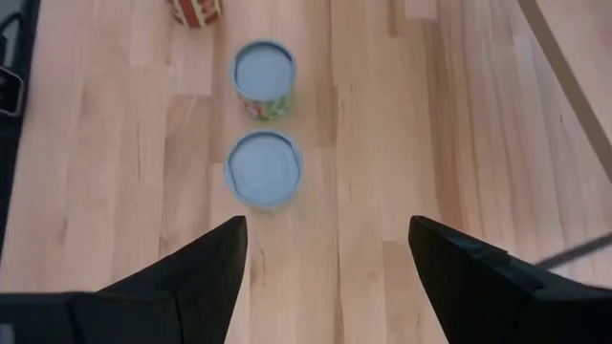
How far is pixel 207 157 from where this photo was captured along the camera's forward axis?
335mm

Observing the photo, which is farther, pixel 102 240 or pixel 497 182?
pixel 497 182

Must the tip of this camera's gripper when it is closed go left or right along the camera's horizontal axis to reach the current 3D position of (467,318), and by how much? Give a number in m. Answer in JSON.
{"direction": "right", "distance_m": 0.030}

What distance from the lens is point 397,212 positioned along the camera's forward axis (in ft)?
1.12

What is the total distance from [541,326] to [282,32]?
37.3cm

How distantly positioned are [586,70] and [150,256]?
40.0 cm

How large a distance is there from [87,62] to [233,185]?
0.25 m

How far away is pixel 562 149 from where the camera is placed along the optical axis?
1.205 feet

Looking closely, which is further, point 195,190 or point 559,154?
point 559,154

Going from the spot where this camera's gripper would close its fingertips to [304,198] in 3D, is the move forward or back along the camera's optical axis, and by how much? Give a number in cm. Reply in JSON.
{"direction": "forward", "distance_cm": 22.6}

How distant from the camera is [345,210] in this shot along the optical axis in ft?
1.10

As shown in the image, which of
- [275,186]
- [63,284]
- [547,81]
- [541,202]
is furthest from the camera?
[547,81]

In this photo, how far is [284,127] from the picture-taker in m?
0.35

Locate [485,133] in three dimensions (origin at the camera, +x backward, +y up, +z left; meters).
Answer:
(-0.364, 0.048, -0.217)

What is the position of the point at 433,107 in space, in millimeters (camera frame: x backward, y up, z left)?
(-364, 78, -155)

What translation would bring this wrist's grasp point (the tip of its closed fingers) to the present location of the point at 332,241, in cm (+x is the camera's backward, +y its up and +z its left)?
(-22.1, -5.4, -2.1)

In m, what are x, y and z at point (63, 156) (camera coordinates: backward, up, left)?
(-0.323, 0.018, 0.252)

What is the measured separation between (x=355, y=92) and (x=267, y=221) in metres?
0.18

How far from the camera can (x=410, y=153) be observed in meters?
0.35

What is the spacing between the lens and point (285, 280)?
0.32 meters

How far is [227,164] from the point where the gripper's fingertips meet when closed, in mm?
158

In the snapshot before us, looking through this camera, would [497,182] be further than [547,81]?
No

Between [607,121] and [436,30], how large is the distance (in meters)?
0.23

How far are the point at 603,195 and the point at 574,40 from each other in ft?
0.81

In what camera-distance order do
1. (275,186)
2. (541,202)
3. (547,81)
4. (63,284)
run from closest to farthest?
(275,186) < (63,284) < (541,202) < (547,81)

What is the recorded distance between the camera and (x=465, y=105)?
36.8 centimetres

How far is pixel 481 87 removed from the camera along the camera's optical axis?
0.37m
